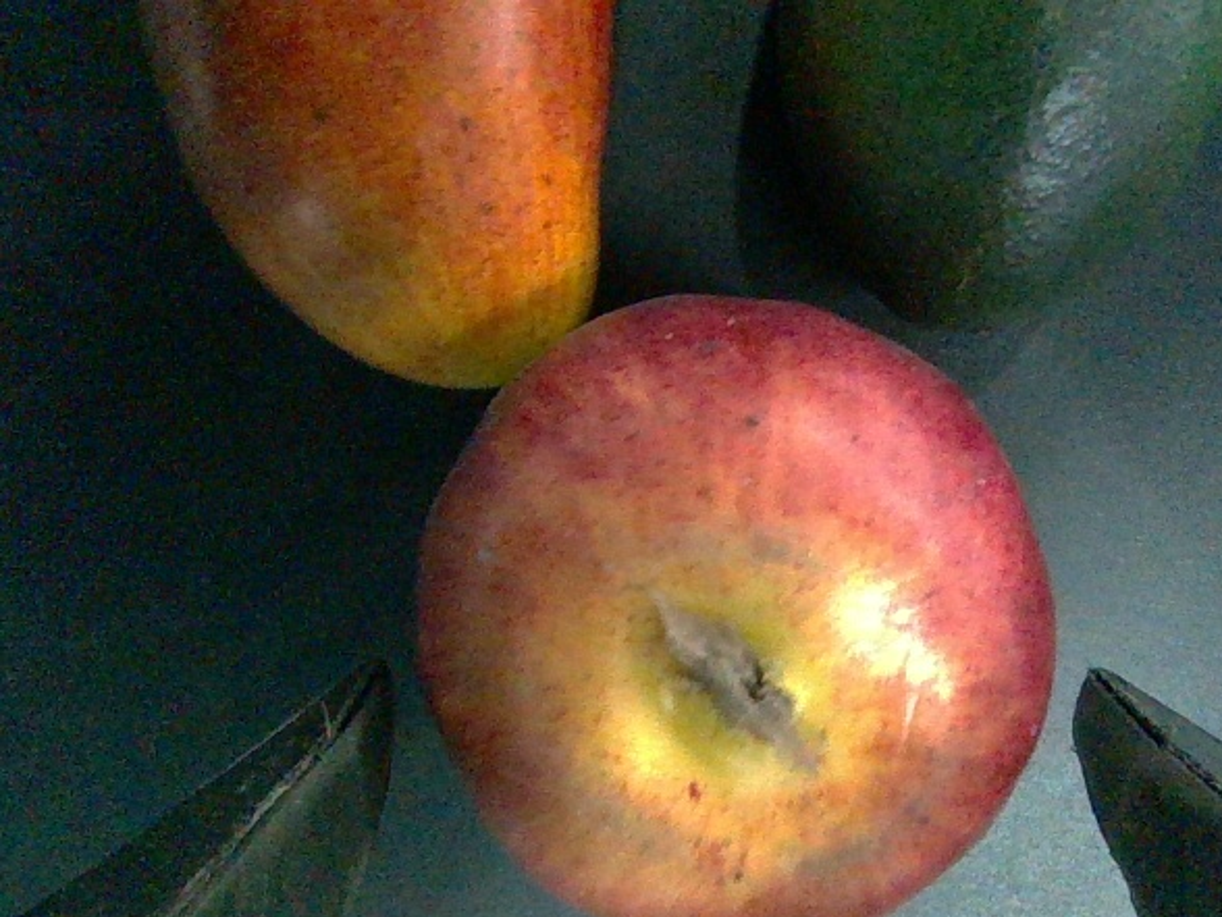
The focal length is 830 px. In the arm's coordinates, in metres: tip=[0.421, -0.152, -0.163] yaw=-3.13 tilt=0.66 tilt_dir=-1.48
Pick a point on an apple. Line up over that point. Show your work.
Apple: pixel (740, 624)
Going straight down, the gripper lands at: (730, 694)
Gap right in the image ≈ 0.000 m
Gap up in the image ≈ 0.008 m
Image right, in the arm's axes = (cos(yaw), sin(yaw)) = (cos(-3.13), sin(-3.13)) = (-1.000, -0.012)
Image up, in the arm's axes = (-sin(yaw), cos(yaw)) = (0.012, -1.000)
Move = gap right · image right + gap up · image up = 0.000 · (-1.000, -0.012) + 0.008 · (0.012, -1.000) = (0.000, -0.008) m
Goal = tip + move = (0.421, -0.152) + (0.000, -0.008) = (0.421, -0.160) m
Distance to move = √(0.000² + (-0.008)²) = 0.008 m
Already lined up (within 0.02 m)? 0.008 < 0.02, so yes
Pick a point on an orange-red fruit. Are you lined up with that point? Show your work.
Orange-red fruit: pixel (406, 177)
Going straight down, the gripper lands at: (730, 694)
Gap right in the image ≈ -0.039 m
Gap up in the image ≈ 0.060 m
Image right, in the arm's axes = (cos(yaw), sin(yaw)) = (cos(-3.13), sin(-3.13)) = (-1.000, -0.012)
Image up, in the arm's axes = (-sin(yaw), cos(yaw)) = (0.012, -1.000)
Move = gap right · image right + gap up · image up = -0.039 · (-1.000, -0.012) + 0.060 · (0.012, -1.000) = (0.040, -0.060) m
Goal = tip + move = (0.421, -0.152) + (0.040, -0.060) = (0.461, -0.212) m
Distance to move = √(0.040² + (-0.060)²) = 0.072 m
Lined up (within 0.02 m)? 0.072 ≥ 0.02, so no
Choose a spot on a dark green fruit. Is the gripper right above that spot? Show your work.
Dark green fruit: pixel (998, 136)
Going straight down, the gripper lands at: (730, 694)
Gap right in the image ≈ 0.032 m
Gap up in the image ≈ 0.067 m
Image right, in the arm's axes = (cos(yaw), sin(yaw)) = (cos(-3.13), sin(-3.13)) = (-1.000, -0.012)
Image up, in the arm's axes = (-sin(yaw), cos(yaw)) = (0.012, -1.000)
Move = gap right · image right + gap up · image up = 0.032 · (-1.000, -0.012) + 0.067 · (0.012, -1.000) = (-0.031, -0.067) m
Goal = tip + move = (0.421, -0.152) + (-0.031, -0.067) = (0.390, -0.219) m
Distance to move = √((-0.031)² + (-0.067)²) = 0.074 m
Lined up (within 0.02 m)? 0.074 ≥ 0.02, so no
